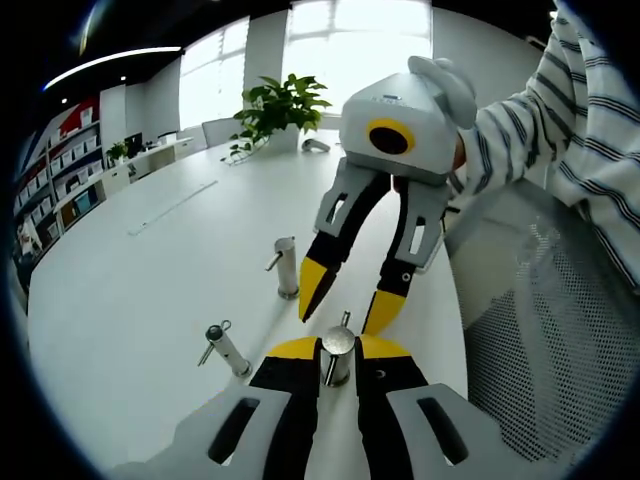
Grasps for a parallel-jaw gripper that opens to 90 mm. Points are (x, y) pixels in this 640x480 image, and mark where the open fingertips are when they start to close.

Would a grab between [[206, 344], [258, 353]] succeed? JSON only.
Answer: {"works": true}

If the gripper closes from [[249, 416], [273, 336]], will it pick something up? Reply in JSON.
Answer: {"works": false, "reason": "misses"}

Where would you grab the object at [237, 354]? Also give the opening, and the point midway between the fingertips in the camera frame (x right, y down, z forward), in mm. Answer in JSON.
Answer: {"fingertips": [[197, 344], [264, 372]], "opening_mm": 60, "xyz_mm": [-77, 82, 124]}

